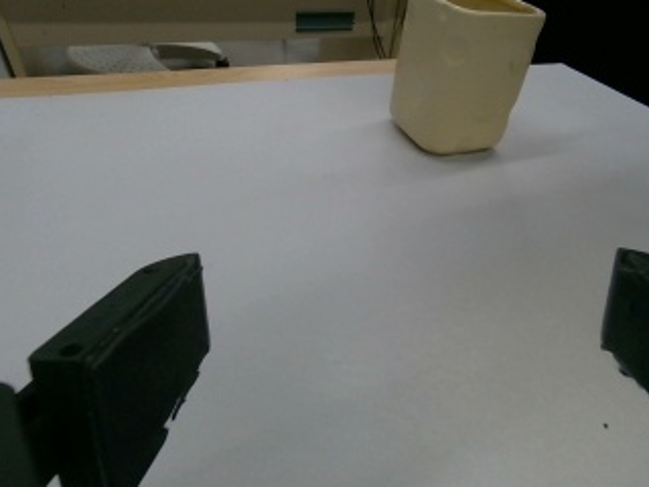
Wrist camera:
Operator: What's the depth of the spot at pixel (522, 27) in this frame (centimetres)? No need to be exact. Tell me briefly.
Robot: The camera sees the spot at pixel (522, 27) at a depth of 29 centimetres.
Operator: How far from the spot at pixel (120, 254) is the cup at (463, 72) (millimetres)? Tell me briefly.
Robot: As the crow flies, the cup at (463, 72) to the spot at pixel (120, 254) is 248 millimetres.
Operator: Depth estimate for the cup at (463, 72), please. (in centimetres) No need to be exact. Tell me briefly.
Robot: The distance between the lens and the cup at (463, 72) is 30 centimetres.
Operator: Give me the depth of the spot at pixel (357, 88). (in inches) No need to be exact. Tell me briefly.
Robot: The depth of the spot at pixel (357, 88) is 18 inches.
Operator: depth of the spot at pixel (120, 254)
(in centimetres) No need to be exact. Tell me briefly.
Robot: The camera sees the spot at pixel (120, 254) at a depth of 25 centimetres.
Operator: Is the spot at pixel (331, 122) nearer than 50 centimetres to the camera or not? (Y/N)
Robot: Y.
